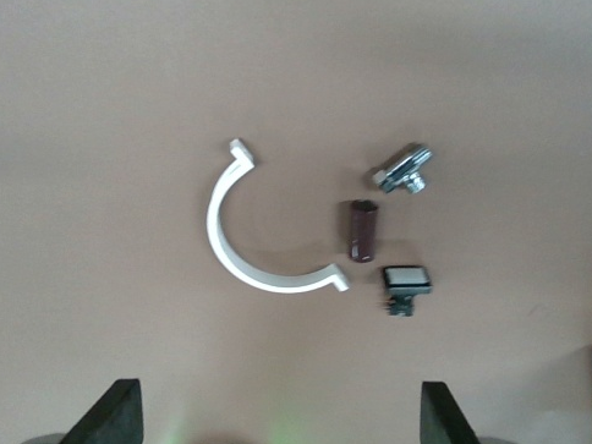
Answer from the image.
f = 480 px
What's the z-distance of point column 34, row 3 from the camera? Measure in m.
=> 0.407 metres
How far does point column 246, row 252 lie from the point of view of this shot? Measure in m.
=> 0.522 metres
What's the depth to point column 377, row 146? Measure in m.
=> 0.472 metres
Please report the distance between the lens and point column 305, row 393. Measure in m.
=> 0.618 metres
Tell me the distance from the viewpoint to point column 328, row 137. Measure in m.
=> 0.466 metres
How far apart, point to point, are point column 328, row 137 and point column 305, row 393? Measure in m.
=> 0.343 metres
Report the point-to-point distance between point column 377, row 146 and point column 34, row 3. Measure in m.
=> 0.328 metres
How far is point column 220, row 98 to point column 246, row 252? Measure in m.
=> 0.167 metres
